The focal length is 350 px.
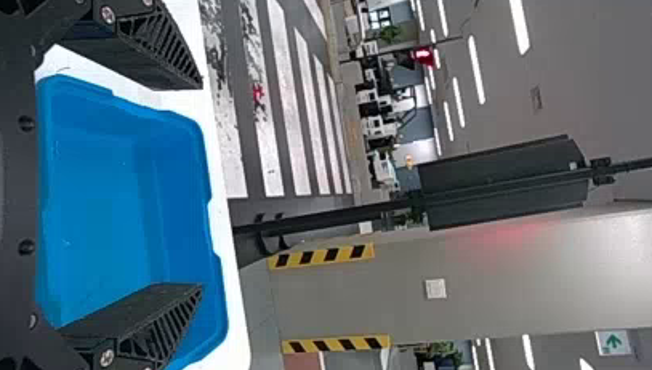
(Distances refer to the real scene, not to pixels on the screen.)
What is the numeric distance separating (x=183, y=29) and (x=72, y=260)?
46.8 centimetres

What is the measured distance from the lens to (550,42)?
136.93 inches

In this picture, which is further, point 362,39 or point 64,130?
point 362,39

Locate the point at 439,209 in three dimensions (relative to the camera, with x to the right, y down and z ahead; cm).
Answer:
(54.8, 11.6, 167.1)

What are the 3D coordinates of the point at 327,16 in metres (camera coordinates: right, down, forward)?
(0.032, -3.288, 6.758)

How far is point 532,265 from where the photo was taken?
217.5cm

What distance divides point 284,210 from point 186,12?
98.59 inches

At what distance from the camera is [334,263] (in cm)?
247.2

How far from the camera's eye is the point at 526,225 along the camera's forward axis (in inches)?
87.50

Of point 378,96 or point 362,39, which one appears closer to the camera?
point 362,39

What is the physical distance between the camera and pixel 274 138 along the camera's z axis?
318.9 centimetres

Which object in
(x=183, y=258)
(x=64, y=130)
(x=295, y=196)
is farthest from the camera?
(x=295, y=196)

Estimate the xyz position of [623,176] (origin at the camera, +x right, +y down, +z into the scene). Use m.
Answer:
(2.284, -0.062, 2.623)

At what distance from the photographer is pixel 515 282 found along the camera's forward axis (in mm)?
2197

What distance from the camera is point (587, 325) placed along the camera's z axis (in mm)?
2096

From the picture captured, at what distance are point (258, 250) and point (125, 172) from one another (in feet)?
6.917

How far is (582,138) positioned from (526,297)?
1860mm

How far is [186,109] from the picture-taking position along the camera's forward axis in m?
0.628

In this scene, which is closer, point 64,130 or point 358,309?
point 64,130

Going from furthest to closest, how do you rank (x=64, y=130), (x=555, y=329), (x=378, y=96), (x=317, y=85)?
(x=378, y=96)
(x=317, y=85)
(x=555, y=329)
(x=64, y=130)

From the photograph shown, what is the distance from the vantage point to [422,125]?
8.296 m

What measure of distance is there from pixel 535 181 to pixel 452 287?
1.041m

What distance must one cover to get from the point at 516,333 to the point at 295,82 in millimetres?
3309
